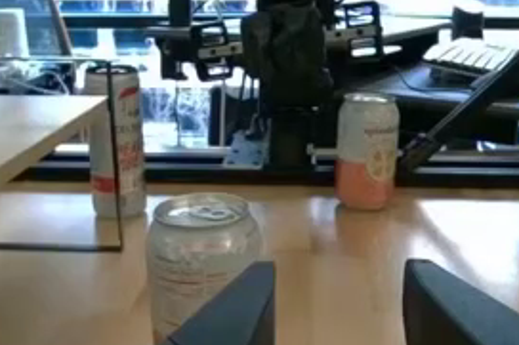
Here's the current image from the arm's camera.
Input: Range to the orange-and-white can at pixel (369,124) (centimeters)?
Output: 65.7 cm.
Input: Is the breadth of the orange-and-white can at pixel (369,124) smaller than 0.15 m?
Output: yep
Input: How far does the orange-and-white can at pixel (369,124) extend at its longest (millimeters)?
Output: It's 125 mm long.
